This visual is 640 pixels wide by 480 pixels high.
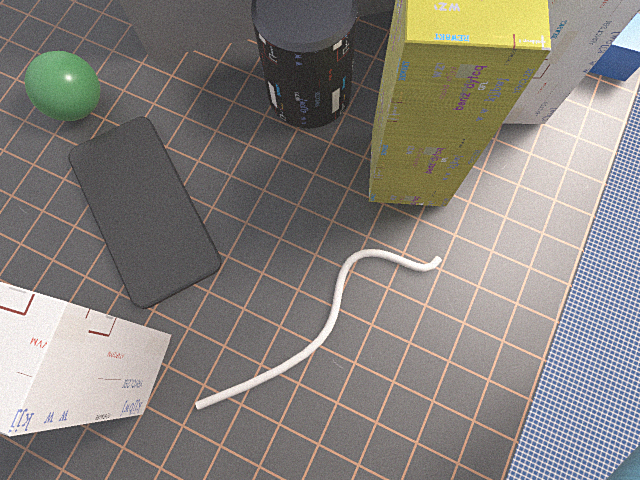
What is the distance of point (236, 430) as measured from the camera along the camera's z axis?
0.362 meters

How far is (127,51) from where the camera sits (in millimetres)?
457

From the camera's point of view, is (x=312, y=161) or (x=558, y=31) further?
(x=312, y=161)

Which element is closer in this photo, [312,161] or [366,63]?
[312,161]

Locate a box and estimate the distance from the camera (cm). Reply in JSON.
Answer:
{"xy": [449, 91], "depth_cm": 25.2}

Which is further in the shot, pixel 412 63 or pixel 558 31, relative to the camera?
pixel 558 31

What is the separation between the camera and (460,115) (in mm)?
273

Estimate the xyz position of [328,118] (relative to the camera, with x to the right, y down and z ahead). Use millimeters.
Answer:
(7, -104, 419)

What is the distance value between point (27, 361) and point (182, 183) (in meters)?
0.217

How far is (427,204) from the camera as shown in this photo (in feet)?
1.334

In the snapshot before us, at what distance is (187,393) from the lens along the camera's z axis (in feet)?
1.214

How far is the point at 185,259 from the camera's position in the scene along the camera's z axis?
39.1cm

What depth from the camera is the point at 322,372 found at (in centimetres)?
37.3

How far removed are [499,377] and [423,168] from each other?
6.65 inches

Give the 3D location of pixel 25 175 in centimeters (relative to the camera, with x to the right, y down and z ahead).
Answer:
(-25.4, -5.6, 42.3)

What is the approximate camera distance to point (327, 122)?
16.72 inches

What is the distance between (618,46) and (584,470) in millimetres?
947

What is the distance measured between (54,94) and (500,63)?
339mm
